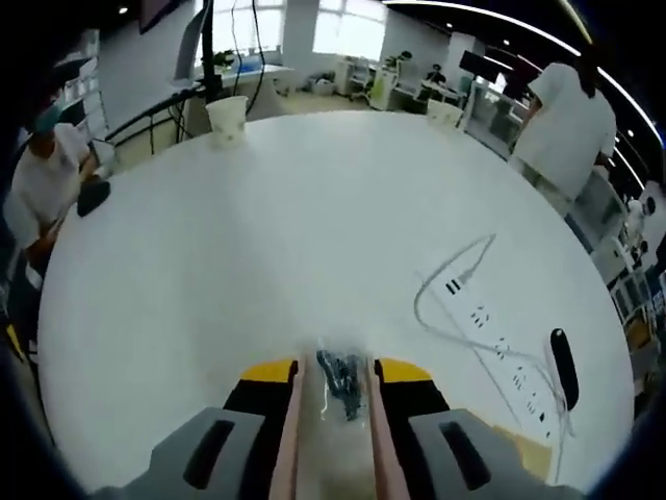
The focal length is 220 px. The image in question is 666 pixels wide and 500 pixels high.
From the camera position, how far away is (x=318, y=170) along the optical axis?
0.943 feet

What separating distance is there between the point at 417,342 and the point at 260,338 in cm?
12.3

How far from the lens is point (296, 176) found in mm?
274

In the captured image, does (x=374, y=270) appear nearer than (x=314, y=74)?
Yes

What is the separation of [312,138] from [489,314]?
38.2cm

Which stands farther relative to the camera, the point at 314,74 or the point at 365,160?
the point at 314,74

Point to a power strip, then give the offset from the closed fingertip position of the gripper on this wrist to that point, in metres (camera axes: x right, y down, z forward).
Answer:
(489, 333), offset (0.138, 0.018, 0.041)

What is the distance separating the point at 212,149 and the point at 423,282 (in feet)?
1.277

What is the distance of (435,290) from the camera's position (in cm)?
19.3

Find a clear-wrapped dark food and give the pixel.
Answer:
(339,372)

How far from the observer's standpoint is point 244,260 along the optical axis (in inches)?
7.43

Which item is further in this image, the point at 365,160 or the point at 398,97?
the point at 398,97

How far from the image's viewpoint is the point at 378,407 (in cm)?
6.5

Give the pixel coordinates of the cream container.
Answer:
(524,443)

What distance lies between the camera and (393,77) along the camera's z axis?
2.438 metres

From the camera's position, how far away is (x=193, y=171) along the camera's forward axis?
270mm

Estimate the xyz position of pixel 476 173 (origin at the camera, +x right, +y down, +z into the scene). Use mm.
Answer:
(296, -180, 376)

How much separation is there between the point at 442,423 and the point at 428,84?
3570 mm

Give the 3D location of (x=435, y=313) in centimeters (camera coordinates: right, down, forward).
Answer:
(8.8, 4.9, 17.8)

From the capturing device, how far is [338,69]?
124.27 inches
